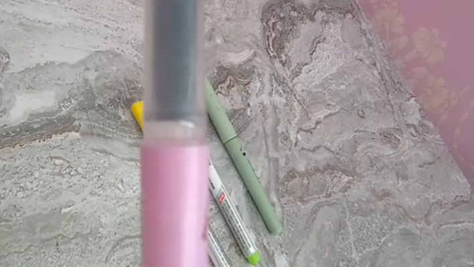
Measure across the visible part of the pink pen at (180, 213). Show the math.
True size ≈ 1.1 cm
Endpoints: (142, 213), (207, 213)
Apparent size = 207 - 142 = 65 px
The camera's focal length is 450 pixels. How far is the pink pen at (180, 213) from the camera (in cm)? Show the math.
Depth = focal length * true size / apparent size = 450 * 1.1 / 65 = 7.6 cm
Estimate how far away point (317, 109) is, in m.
0.471
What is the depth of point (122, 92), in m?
0.337
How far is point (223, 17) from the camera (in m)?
0.440
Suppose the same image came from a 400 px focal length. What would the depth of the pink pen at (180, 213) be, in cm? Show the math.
Depth = focal length * true size / apparent size = 400 * 1.1 / 65 = 6.8 cm
